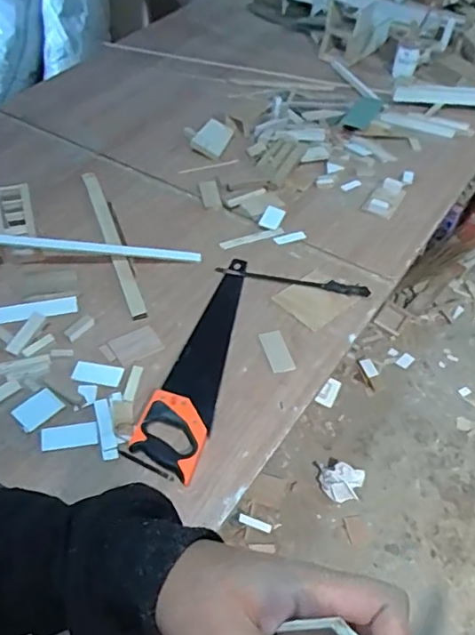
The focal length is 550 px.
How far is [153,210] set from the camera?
1.367 m

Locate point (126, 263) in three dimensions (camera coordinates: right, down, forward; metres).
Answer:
(-0.239, -0.111, 1.185)

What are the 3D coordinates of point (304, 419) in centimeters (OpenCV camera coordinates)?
(22.1, 34.1, 182.2)

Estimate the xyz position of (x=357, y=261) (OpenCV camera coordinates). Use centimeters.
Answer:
(25.4, -11.4, 122.9)

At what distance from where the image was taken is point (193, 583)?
252 millimetres

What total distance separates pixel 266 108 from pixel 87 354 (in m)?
0.927

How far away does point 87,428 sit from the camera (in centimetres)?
90.4

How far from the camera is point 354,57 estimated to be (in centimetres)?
191.9

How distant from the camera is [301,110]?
5.518ft

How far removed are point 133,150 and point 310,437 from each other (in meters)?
1.013

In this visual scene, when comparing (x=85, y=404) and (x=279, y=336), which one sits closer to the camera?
(x=85, y=404)

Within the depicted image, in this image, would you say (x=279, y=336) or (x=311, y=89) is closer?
(x=279, y=336)

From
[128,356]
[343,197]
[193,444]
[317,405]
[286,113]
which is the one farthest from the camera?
[317,405]

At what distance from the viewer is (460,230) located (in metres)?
2.410

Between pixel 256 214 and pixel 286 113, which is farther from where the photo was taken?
pixel 286 113

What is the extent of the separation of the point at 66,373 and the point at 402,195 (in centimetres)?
91.7

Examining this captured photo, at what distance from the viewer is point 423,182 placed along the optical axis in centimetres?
145.6

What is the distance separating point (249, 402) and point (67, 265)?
0.524 m

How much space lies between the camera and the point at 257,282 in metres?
1.181

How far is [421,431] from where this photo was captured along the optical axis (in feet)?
6.048

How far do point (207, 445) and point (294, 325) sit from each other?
0.321 m

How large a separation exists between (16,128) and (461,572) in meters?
1.801

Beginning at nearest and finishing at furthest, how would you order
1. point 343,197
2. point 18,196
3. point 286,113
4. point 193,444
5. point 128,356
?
point 193,444 → point 128,356 → point 18,196 → point 343,197 → point 286,113
